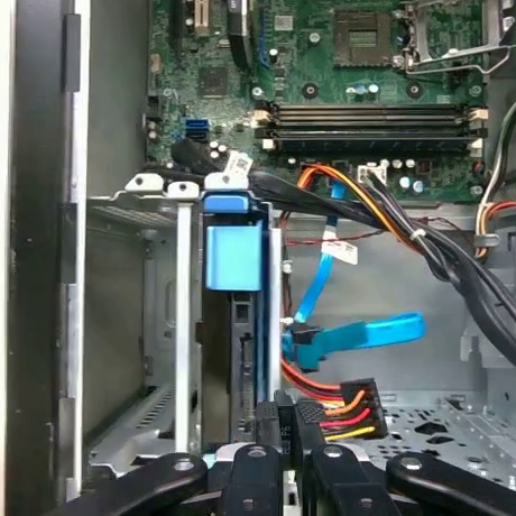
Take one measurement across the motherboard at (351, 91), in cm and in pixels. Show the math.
Actual size ~ 24.1 cm
Endpoints: (149, 91), (484, 91)
Apparent size = 484 - 149 = 335 px
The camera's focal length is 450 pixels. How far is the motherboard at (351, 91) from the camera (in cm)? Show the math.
Distance from the camera = focal length * actual size / apparent size = 450 * 24.1 / 335 = 32.4 cm
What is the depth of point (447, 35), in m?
0.317
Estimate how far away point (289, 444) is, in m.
0.144
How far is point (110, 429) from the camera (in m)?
0.241
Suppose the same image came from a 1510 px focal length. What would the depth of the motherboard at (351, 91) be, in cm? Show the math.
Distance from the camera = focal length * actual size / apparent size = 1510 * 24.1 / 335 = 108.6 cm
